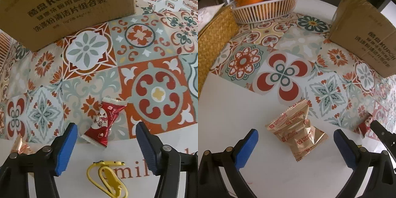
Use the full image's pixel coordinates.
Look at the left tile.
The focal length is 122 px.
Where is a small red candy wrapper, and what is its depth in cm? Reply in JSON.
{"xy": [104, 122], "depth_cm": 13.9}
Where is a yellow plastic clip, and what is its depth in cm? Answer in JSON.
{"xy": [108, 180], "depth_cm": 12.6}
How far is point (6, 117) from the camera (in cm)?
21.9
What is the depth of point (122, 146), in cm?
14.5
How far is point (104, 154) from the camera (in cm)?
14.8
